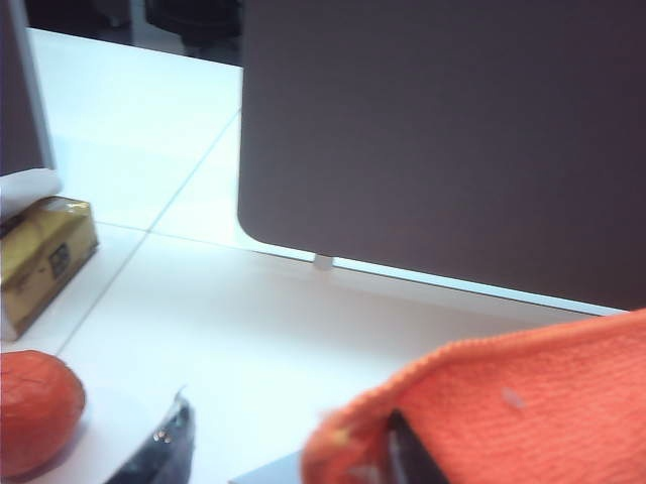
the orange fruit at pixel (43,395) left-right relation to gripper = left
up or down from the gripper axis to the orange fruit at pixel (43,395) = down
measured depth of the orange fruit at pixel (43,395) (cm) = 27.1
